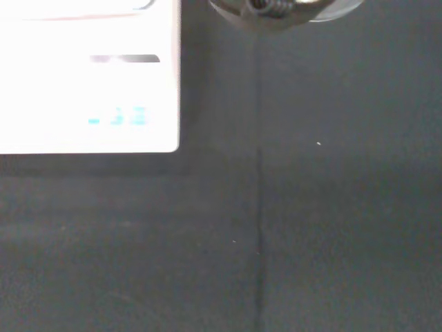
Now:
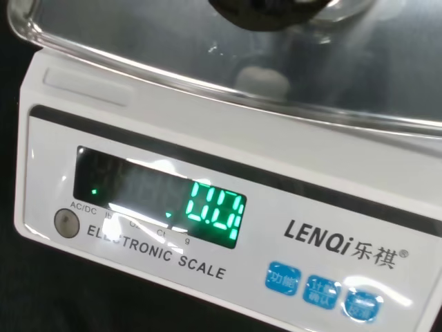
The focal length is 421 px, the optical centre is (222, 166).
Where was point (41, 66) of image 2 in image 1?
out of view
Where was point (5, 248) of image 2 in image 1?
out of view
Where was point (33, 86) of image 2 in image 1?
out of view
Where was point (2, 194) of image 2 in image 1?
out of view
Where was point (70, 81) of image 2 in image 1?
out of view
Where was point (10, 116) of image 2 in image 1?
out of view
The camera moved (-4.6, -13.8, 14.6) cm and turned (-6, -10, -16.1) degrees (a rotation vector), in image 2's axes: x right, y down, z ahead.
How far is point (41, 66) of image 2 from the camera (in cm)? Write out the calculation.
In image 1: out of view, so can't triangulate
Depth by eye ~ 17.8 cm
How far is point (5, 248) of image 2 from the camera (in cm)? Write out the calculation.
In image 1: out of view, so can't triangulate
Depth by eye ~ 21.9 cm
